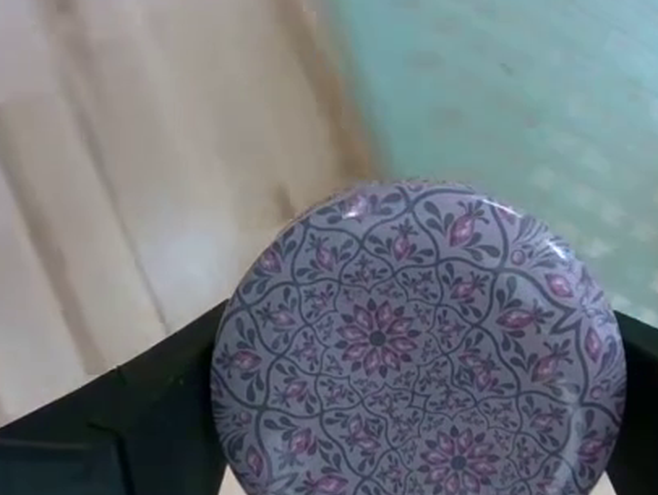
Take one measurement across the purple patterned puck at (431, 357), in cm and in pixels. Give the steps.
True size ≈ 6.0 cm
Edges: (214, 357), (623, 357)
Size in pixels = 623 - 214 = 409 px
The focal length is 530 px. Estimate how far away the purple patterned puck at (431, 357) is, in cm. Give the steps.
Distance = focal length * true size / size in pixels = 530 * 6.0 / 409 = 7.8 cm
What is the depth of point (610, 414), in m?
0.076
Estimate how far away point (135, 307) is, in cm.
27.6
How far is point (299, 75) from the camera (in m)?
0.289
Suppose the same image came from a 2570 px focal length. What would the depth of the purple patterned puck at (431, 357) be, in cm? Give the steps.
Distance = focal length * true size / size in pixels = 2570 * 6.0 / 409 = 37.7 cm
